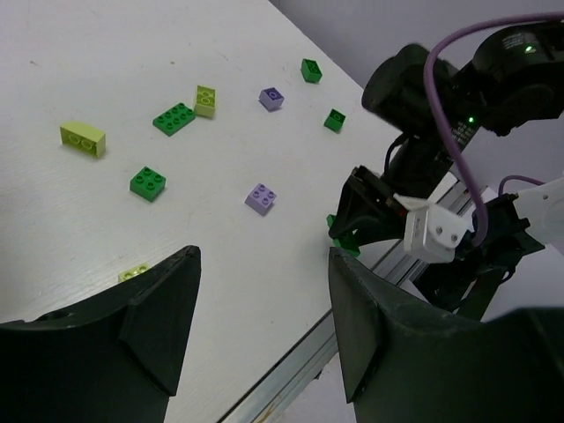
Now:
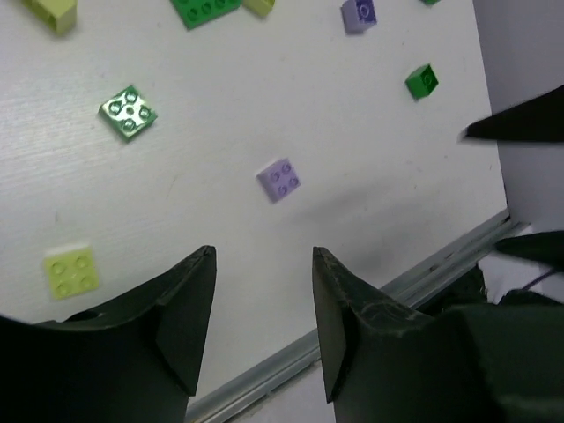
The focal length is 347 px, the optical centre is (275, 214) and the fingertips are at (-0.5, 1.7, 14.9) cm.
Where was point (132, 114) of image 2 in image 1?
[151, 180]
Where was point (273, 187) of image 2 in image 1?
[257, 201]
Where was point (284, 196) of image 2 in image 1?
[269, 208]
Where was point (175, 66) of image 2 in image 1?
[168, 155]
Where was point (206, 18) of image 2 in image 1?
[178, 127]
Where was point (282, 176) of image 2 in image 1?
[261, 193]
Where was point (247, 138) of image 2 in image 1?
[228, 182]
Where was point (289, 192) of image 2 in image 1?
[271, 202]
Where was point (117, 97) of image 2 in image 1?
[139, 174]
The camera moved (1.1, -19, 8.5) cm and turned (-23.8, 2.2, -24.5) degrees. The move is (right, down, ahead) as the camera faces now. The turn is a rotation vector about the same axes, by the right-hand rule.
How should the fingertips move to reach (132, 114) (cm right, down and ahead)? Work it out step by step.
In image 1: (151, 180)
Lens distortion: small
Corrected for the turn = (151, 180) rotated by (23.8, -2.2, 24.5) degrees = (177, -44)
Parallax in y = -44 - 114 = -158 px
Pixels from centre = -44 - 214 = -258 px
Depth = (focal length × move down - pixels from centre × move ahead) / parallax = (347 × (-19) - (-258) × 8.5) / (-158) = (-6593 - (-2193)) / (-158) = -4400 / (-158) = 27.8 cm
Right of the camera = (x - centre x) × depth / focal length = (132 - 275) × 27.8 / 347 = -11.5 cm
Down from the camera = (y - centre y) × depth / focal length = (114 - 214) × 27.8 / 347 = -8.0 cm
From the fingertips = (right, down, depth) - fingertips = (-11.5, -8.0, 27.8) - (-0.5, 1.7, 14.9) = (-11.0, -9.7, 12.9) cm
Would closing now pinch that exact spot? no
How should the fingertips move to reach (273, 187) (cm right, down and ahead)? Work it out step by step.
In image 1: (257, 201)
Lens distortion: small
Corrected for the turn = (257, 201) rotated by (23.8, -2.2, 24.5) degrees = (282, 39)
Parallax in y = 39 - 187 = -148 px
Pixels from centre = 39 - 214 = -175 px
Depth = (focal length × move down - pixels from centre × move ahead) / parallax = (347 × (-19) - (-175) × 8.5) / (-148) = (-6593 - (-1487.5)) / (-148) = -5105.5 / (-148) = 34.5 cm
Right of the camera = (x - centre x) × depth / focal length = (273 - 275) × 34.5 / 347 = -0.2 cm
Down from the camera = (y - centre y) × depth / focal length = (187 - 214) × 34.5 / 347 = -2.7 cm
From the fingertips = (right, down, depth) - fingertips = (-0.2, -2.7, 34.5) - (-0.5, 1.7, 14.9) = (0.3, -4.4, 19.6) cm
Would closing now pinch that exact spot? no
